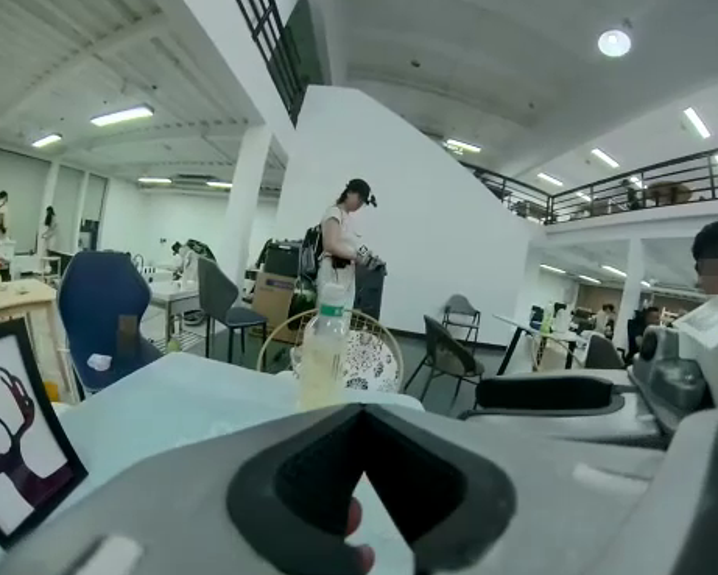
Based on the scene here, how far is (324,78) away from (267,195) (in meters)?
2.805

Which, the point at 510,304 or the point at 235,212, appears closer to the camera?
the point at 235,212

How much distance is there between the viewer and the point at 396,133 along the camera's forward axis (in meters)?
3.065

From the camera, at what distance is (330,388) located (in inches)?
15.32

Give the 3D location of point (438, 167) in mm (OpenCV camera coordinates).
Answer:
(1165, -1764, 3141)

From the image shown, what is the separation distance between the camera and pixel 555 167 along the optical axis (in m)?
5.147

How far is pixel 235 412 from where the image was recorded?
359mm

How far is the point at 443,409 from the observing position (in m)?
1.729

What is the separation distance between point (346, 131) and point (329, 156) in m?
0.466

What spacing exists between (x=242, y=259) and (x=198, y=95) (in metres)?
2.011

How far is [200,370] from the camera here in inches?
17.74

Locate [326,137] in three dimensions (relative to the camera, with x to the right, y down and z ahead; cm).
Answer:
(-47.0, -216.1, 304.5)

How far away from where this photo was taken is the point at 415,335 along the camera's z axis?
3.364 meters

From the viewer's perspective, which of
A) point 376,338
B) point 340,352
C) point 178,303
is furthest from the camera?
point 178,303

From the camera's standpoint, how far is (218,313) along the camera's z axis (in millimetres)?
1373

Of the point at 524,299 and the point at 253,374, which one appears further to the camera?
the point at 524,299

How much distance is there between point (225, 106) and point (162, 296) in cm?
236.9

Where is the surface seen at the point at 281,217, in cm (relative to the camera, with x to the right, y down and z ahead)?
(-109.2, -98.7, 314.0)

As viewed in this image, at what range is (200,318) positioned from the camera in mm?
2817

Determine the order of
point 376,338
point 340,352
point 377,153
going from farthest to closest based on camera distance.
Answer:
1. point 377,153
2. point 376,338
3. point 340,352

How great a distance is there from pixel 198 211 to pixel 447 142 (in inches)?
265.20

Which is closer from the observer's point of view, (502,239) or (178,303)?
(178,303)

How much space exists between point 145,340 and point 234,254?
1.580 meters
